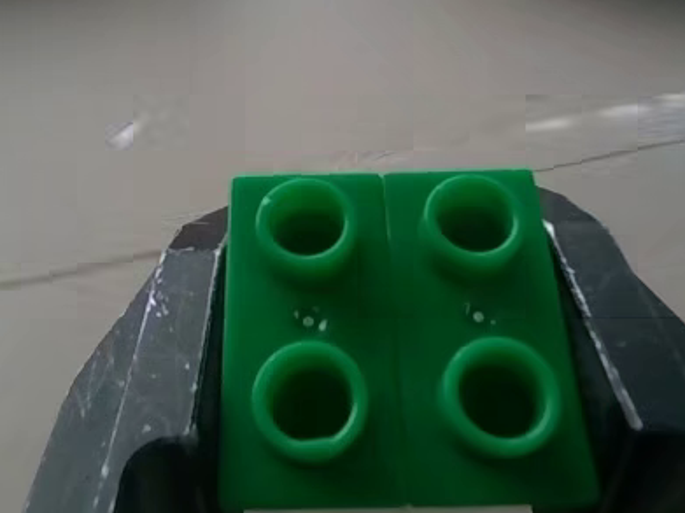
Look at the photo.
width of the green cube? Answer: I'd estimate 33 mm.
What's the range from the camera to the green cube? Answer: Around 66 mm.
